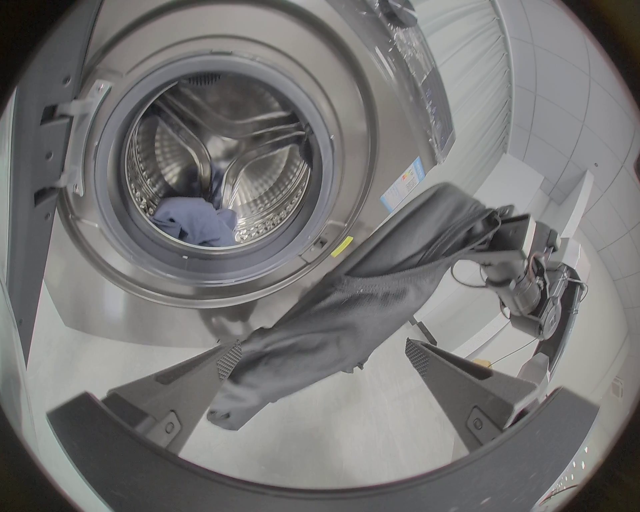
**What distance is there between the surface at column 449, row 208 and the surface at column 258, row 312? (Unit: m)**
0.418 metres

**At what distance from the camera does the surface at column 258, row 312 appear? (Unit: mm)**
394 millimetres

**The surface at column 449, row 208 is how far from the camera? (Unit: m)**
0.139 metres

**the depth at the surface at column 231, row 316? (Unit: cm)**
35.7 centimetres

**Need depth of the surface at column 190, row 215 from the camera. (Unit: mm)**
295 millimetres

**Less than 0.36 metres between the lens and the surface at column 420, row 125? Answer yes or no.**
yes

